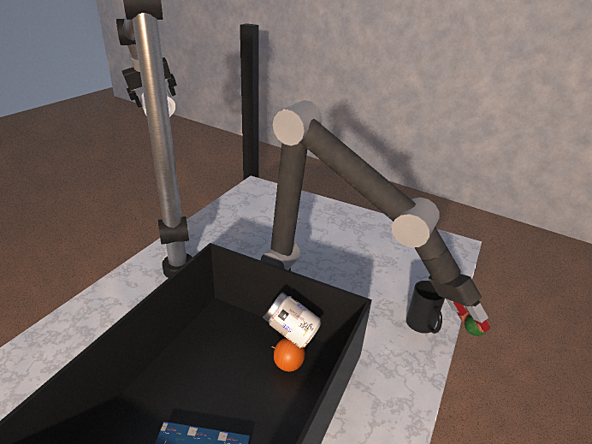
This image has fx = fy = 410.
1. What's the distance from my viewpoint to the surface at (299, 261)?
1.21 meters.
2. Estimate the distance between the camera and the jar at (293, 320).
Around 0.82 meters.
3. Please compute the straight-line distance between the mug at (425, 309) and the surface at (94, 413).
About 0.72 meters.
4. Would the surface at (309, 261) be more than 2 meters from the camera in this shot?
No.
